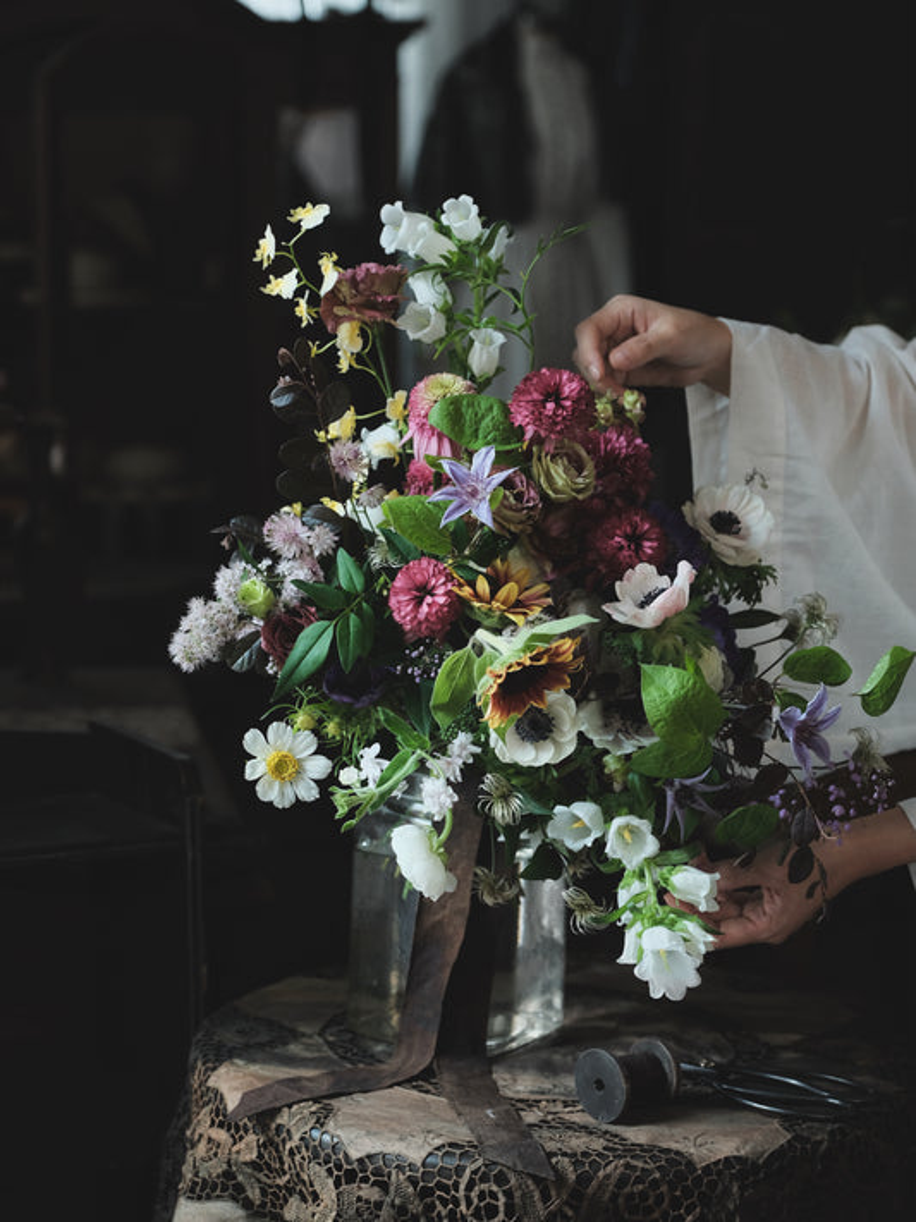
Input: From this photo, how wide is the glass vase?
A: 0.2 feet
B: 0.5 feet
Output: B: 0.5 feet
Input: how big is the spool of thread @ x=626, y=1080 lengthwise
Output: 0.2 feet
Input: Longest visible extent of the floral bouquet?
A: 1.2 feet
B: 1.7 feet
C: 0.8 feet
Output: B: 1.7 feet
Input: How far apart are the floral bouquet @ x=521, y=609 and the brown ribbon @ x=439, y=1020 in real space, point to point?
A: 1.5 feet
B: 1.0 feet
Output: B: 1.0 feet
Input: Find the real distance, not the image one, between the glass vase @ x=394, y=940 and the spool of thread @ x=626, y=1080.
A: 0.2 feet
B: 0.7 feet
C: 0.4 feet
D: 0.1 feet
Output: B: 0.7 feet
